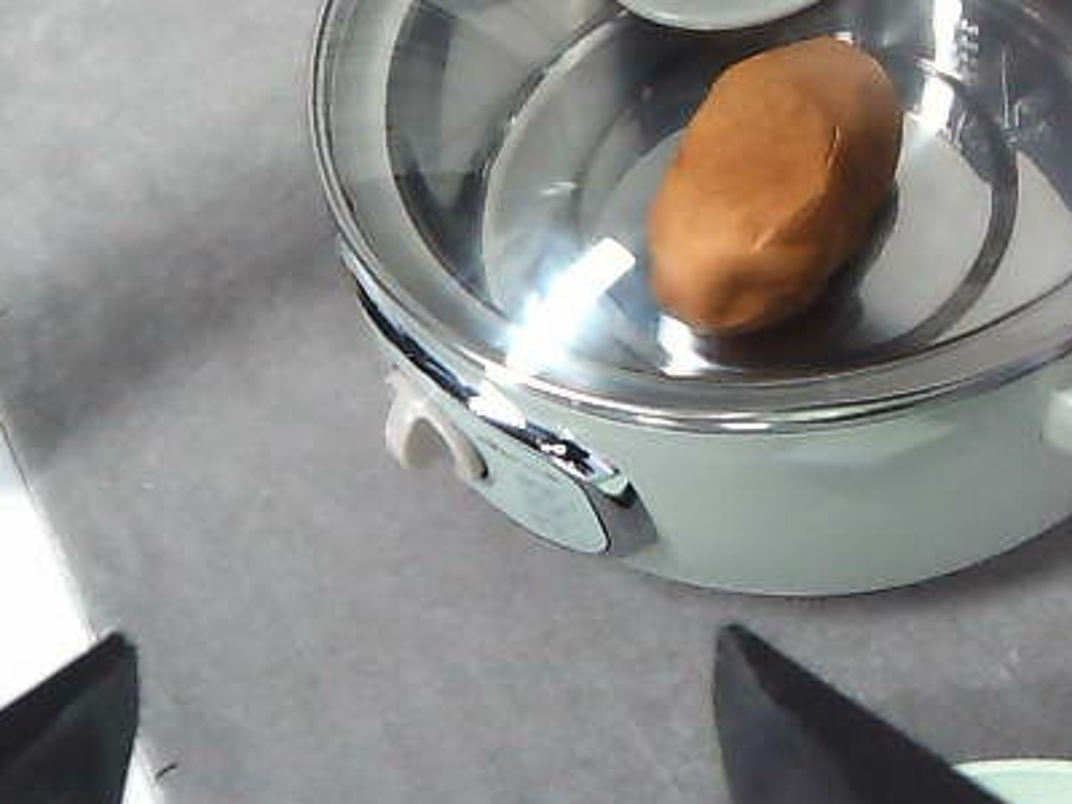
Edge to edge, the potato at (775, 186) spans 6.2 centimetres.
